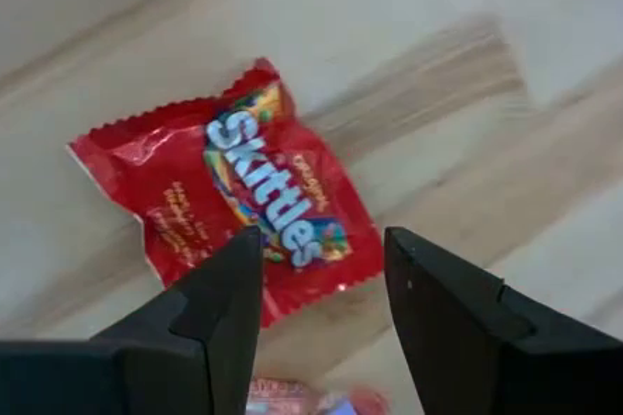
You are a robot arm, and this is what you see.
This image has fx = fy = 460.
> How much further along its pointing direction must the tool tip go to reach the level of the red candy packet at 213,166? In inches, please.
Approximately 1.1 in.
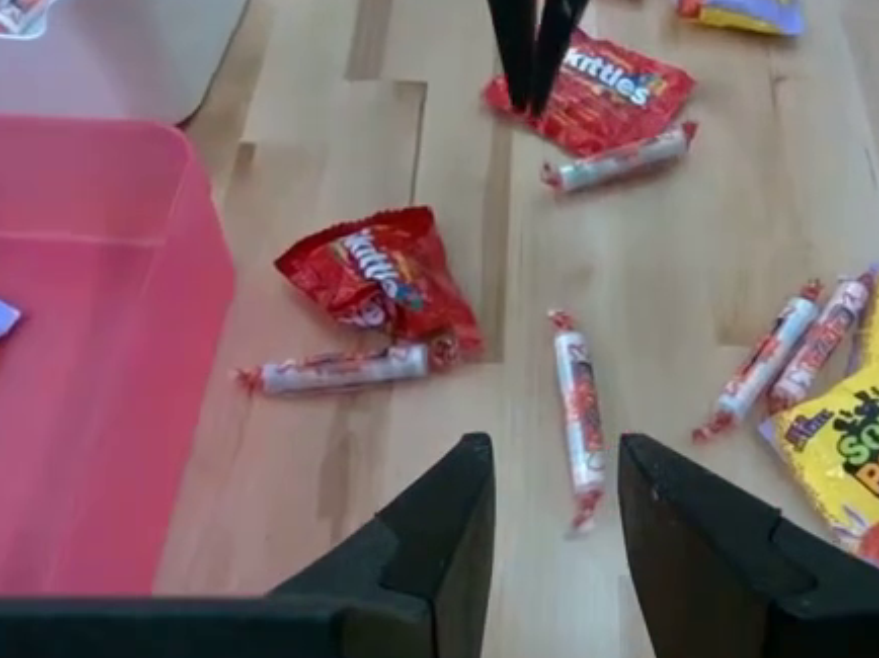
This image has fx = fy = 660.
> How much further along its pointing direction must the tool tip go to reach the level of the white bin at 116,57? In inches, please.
Approximately 7.9 in.
